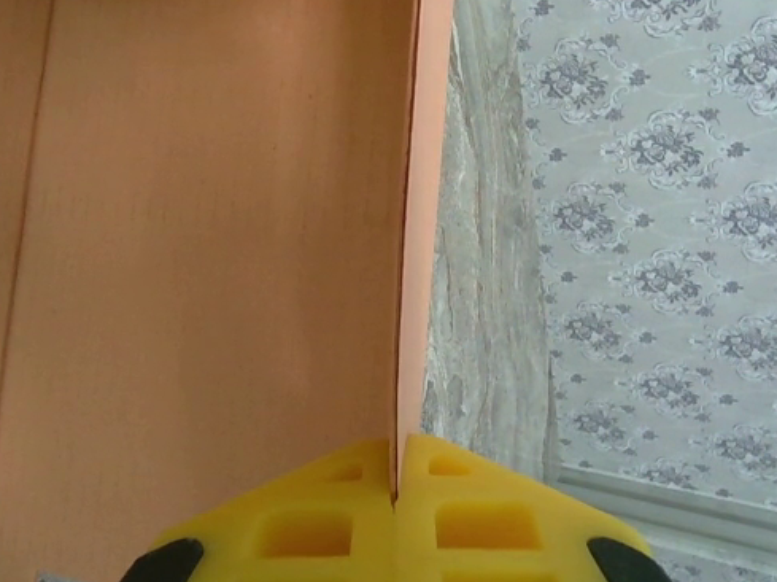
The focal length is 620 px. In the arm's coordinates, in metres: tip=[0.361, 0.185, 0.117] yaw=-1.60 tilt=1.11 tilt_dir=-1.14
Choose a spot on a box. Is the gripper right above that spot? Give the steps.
Box: pixel (158, 158)
Spot straight below the gripper: (61, 398)
Gap right in the image ≈ 0.013 m
Gap up in the image ≈ 0.051 m
Image right, in the arm's axes = (cos(yaw), sin(yaw)) = (cos(-1.60), sin(-1.60)) = (-0.029, -1.000)
Image up, in the arm's axes = (-sin(yaw), cos(yaw)) = (1.000, -0.029)
Move = gap right × image right + gap up × image up = 0.013 × (-0.029, -1.000) + 0.051 × (1.000, -0.029) = (0.051, -0.014) m
New position = tip + move = (0.361, 0.185) + (0.051, -0.014) = (0.412, 0.171) m
Distance to move = √(0.051² + (-0.014)²) = 0.053 m
Lined up (within 0.02 m)? 0.053 ≥ 0.02, so no
